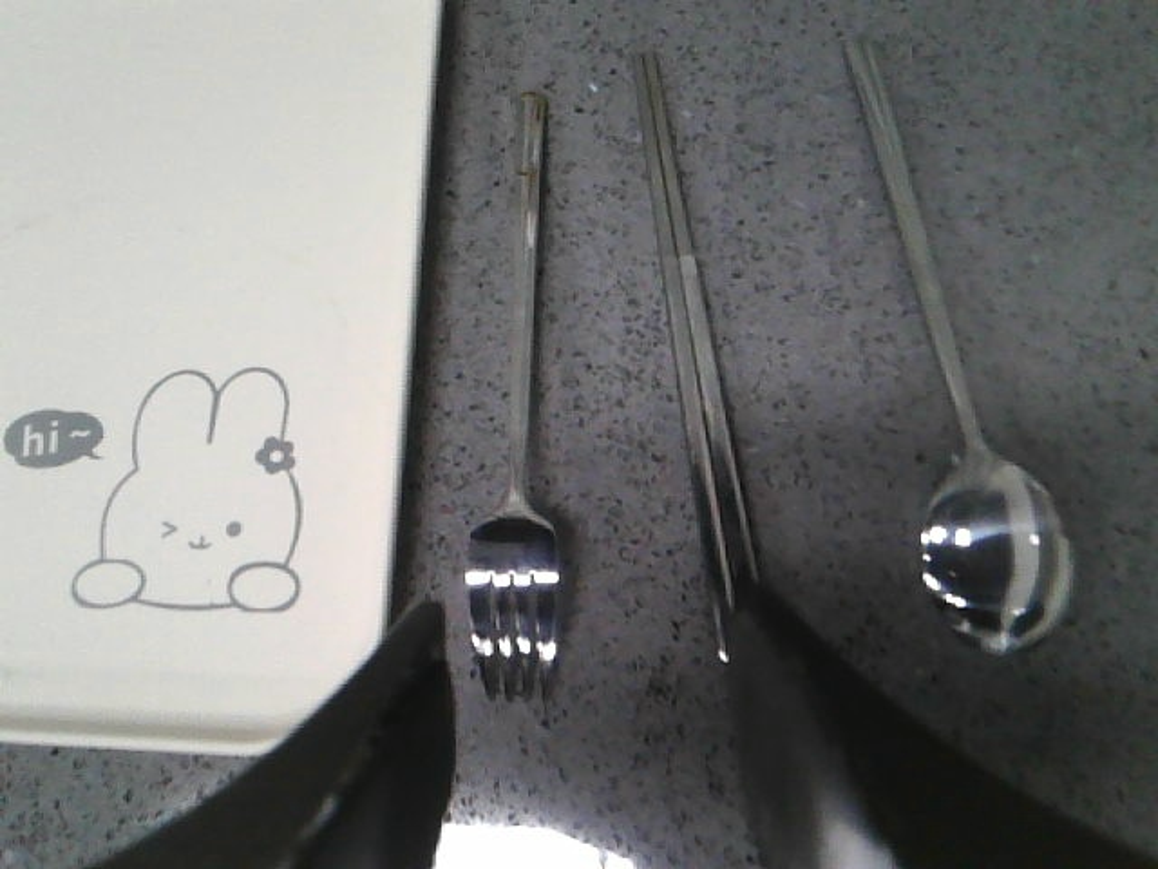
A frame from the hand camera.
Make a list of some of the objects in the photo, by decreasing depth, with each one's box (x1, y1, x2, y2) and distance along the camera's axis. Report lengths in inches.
white plastic case: [0, 0, 440, 753]; 11.4 in
metal chopstick: [635, 54, 758, 661]; 9.6 in
silver fork: [465, 92, 559, 699]; 9.3 in
silver spoon: [847, 42, 1073, 655]; 9.1 in

